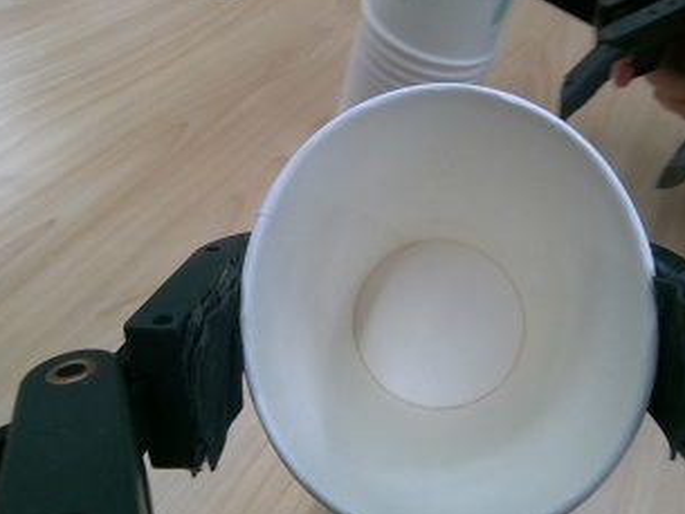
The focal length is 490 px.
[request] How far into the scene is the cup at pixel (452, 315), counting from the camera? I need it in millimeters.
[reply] 117 millimetres
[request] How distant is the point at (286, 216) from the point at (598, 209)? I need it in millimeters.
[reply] 57 millimetres
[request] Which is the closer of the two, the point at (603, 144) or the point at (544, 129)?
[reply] The point at (544, 129)
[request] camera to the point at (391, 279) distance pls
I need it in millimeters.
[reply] 121 millimetres
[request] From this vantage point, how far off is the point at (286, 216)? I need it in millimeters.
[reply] 91 millimetres
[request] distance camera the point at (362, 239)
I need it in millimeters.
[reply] 110 millimetres
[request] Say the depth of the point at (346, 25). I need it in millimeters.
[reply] 411 millimetres
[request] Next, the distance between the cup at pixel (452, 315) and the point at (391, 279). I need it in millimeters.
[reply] 17 millimetres
